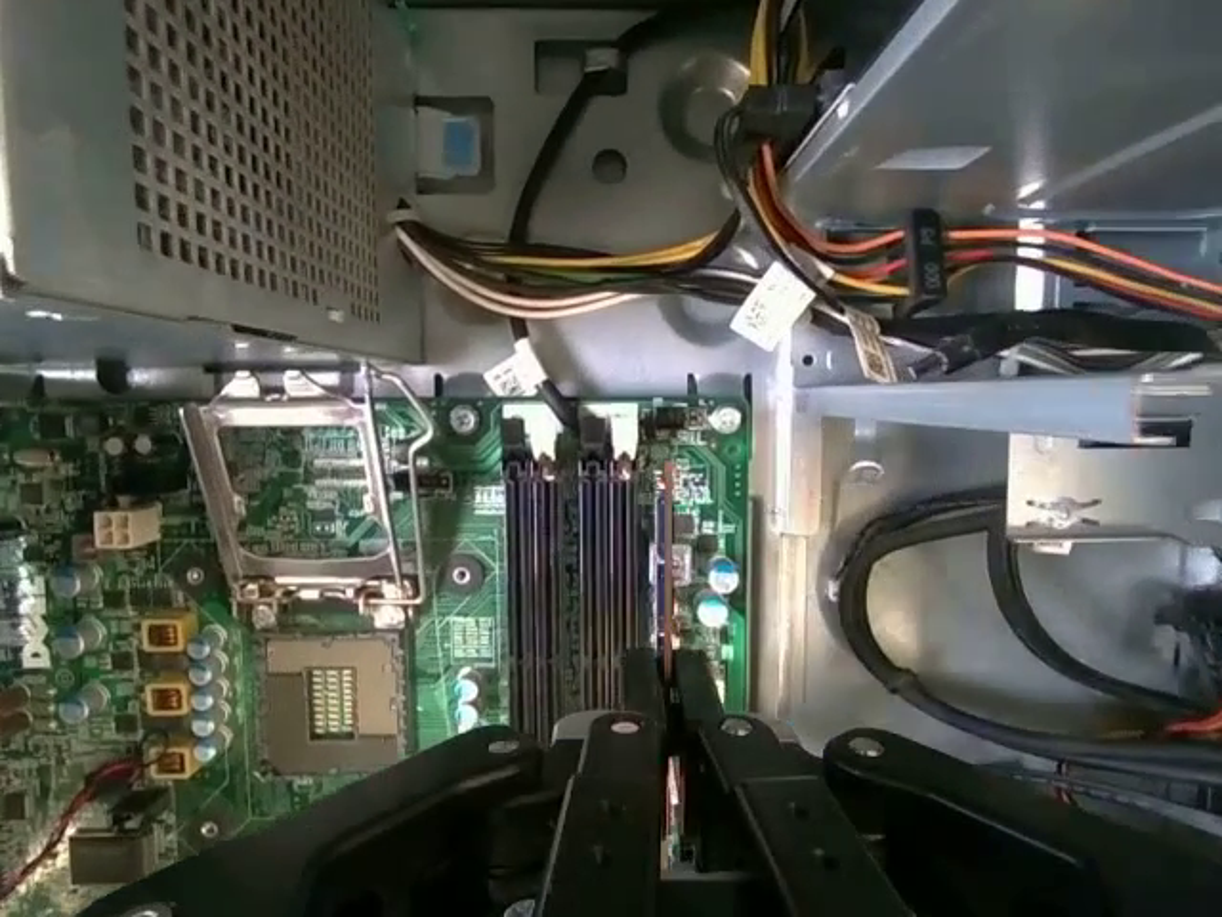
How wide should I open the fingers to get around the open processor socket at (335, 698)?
My estimate is 4.0 centimeters.
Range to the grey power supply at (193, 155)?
About 9.5 centimeters from the camera.
